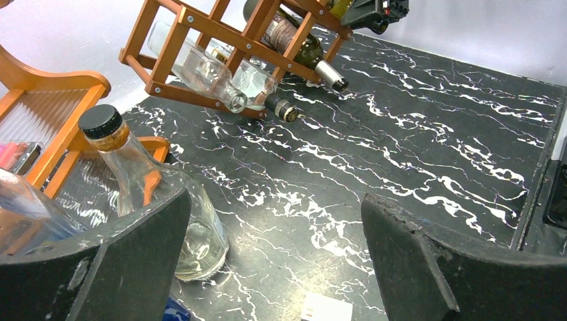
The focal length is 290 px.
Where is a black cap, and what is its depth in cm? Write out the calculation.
Position in the image: (101, 118)
Opposite edges: (82, 130), (118, 112)
Apparent size = √((118 − 82)² + (130 − 112)²) = 40 px
Real size ≈ 2.7 cm
Depth = focal length × real size ÷ apparent size = 290 × 2.7 ÷ 40 = 19.6 cm
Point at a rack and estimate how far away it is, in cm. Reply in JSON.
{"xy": [243, 38], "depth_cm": 43.4}
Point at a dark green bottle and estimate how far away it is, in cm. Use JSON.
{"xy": [284, 25], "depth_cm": 56.9}
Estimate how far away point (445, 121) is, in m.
0.519
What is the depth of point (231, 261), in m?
0.392
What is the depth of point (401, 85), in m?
0.592
